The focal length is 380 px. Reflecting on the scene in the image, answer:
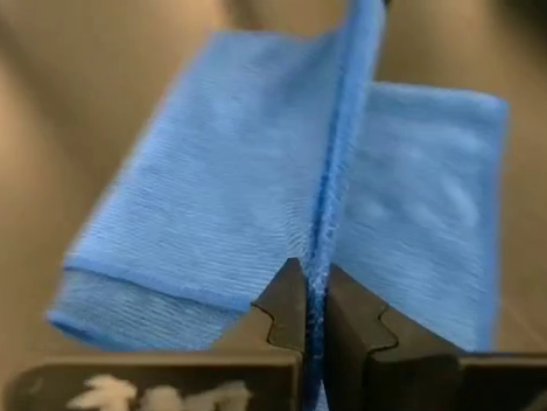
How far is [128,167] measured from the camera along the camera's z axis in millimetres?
187

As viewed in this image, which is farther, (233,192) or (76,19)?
(76,19)

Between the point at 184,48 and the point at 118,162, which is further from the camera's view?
the point at 184,48

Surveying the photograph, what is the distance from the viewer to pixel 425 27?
0.222 m

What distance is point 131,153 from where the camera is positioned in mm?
195

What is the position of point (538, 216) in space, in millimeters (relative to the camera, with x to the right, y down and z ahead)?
(108, 5, 154)

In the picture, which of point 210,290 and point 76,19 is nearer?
point 210,290

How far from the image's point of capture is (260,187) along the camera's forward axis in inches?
6.75

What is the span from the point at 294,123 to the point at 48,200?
12.8 centimetres

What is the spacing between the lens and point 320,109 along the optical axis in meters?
0.192

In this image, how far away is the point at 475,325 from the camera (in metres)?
0.134

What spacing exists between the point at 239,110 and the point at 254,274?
92mm

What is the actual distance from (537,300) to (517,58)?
0.439 ft

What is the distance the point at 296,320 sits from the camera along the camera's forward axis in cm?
6.9

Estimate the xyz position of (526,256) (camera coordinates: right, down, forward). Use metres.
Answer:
(0.098, 0.020, 0.146)

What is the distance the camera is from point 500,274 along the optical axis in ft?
0.467

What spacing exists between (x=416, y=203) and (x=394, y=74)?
3.24 inches

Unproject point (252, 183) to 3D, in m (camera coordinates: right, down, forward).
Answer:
(-0.010, -0.010, 0.173)

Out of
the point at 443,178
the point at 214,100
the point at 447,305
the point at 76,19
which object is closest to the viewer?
the point at 447,305

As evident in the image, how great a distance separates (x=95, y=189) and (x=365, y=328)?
162 millimetres

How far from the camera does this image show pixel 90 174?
0.191 metres

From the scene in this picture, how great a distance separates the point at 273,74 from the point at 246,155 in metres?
0.058

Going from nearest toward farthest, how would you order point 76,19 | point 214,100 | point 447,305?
point 447,305 → point 214,100 → point 76,19
